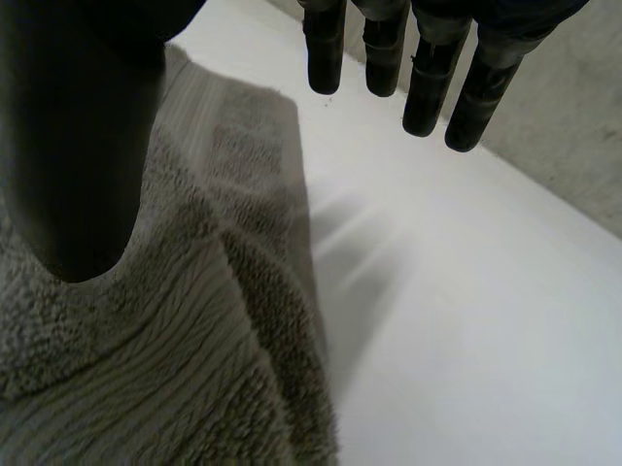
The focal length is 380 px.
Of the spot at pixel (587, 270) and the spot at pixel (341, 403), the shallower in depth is the spot at pixel (341, 403).
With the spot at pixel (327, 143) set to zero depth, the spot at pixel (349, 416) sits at -178 mm.
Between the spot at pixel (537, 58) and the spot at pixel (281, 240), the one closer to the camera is the spot at pixel (281, 240).
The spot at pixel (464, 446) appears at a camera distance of 166 mm.
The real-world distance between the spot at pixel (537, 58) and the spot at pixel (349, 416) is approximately 595 mm.
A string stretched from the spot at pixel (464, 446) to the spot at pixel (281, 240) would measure 129 mm.
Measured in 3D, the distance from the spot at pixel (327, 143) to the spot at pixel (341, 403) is 228 mm.
